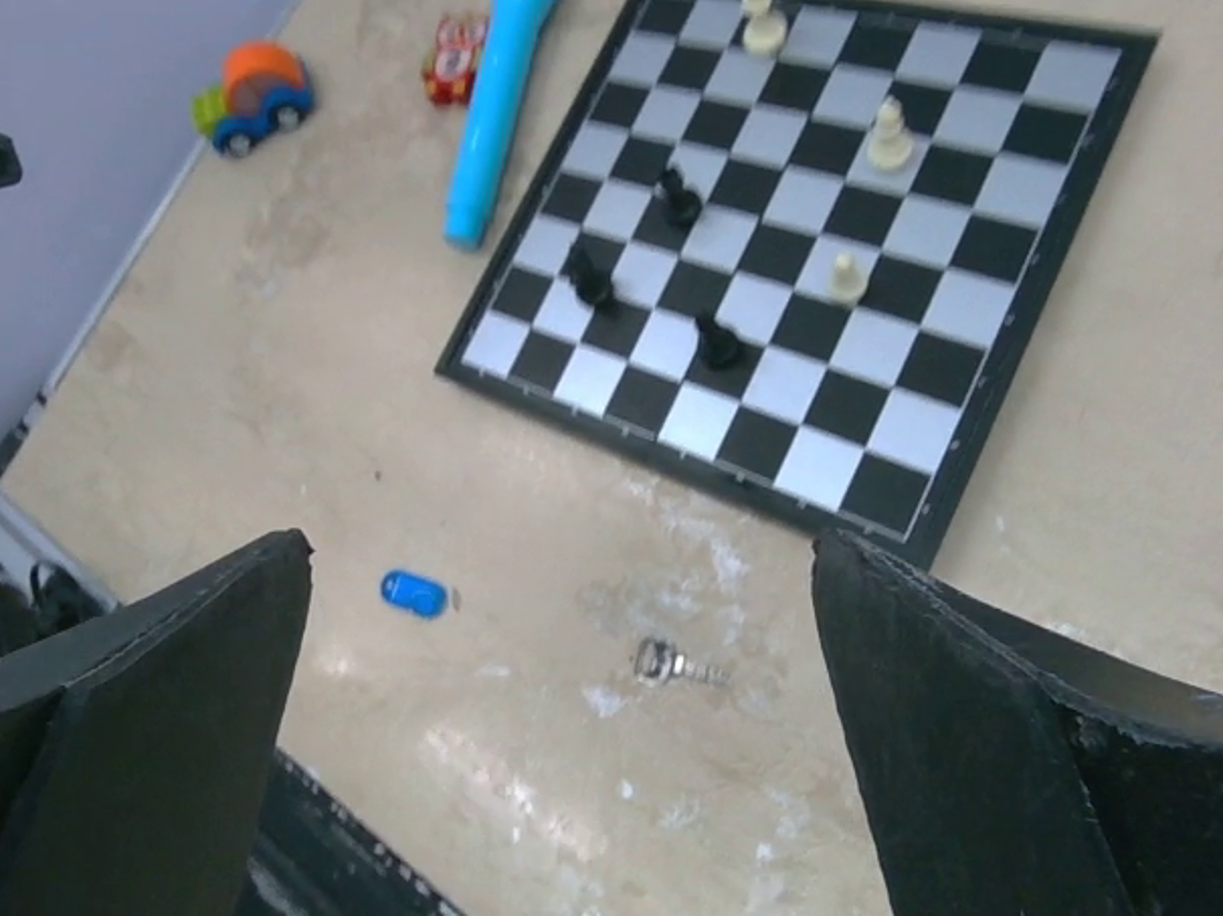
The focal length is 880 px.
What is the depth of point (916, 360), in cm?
45.4
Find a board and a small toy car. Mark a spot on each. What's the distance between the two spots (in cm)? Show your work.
Board: at (827, 435), depth ≈ 46.0 cm
Small toy car: at (257, 106), depth ≈ 69.6 cm
Gap in the image plane ≈ 46.5 cm
Depth gap = 69.6 − 46.0 = 23.6 cm
Straight-line distance = √(gap in the image plane² + depth gap²) = √(46.5² + 23.6²) = 52.1 cm
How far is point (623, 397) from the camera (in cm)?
51.2
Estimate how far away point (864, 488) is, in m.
0.45
